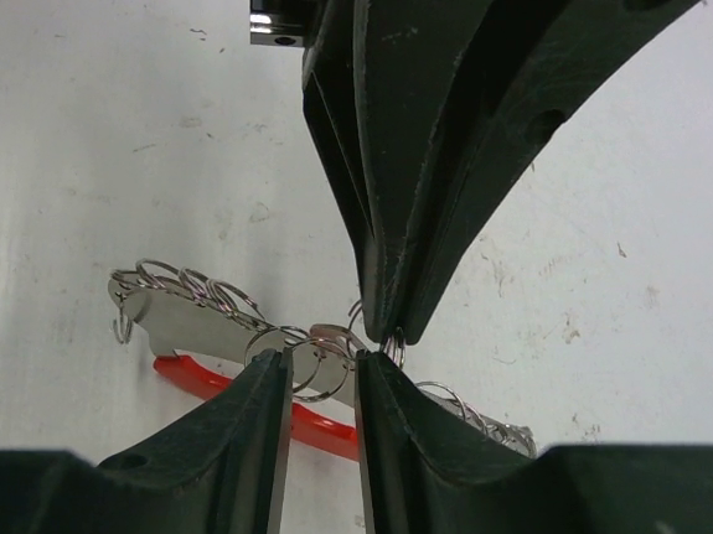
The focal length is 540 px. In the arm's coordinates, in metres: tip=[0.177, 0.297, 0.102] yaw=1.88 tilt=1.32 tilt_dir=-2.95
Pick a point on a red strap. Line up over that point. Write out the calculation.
Red strap: pixel (320, 433)
Going straight down, the gripper lands at: (303, 375)
Offset right in the picture ≈ 0.033 m
Offset up in the picture ≈ -0.004 m
Picture right, in the arm's axes = (cos(yaw), sin(yaw)) = (cos(1.88), sin(1.88)) = (-0.304, 0.953)
Picture up, in the arm's axes = (-sin(yaw), cos(yaw)) = (-0.953, -0.304)
Move = offset right * picture right + offset up * picture up = 0.033 * (-0.304, 0.953) + (-0.004) * (-0.953, -0.304) = (-0.006, 0.033) m
New position = tip + move = (0.177, 0.297) + (-0.006, 0.033) = (0.171, 0.330) m
Length of the move = sqrt((-0.006)^2 + 0.033^2) = 0.034 m
Lined up already (within 0.02 m)? 0.034 >= 0.02, so no
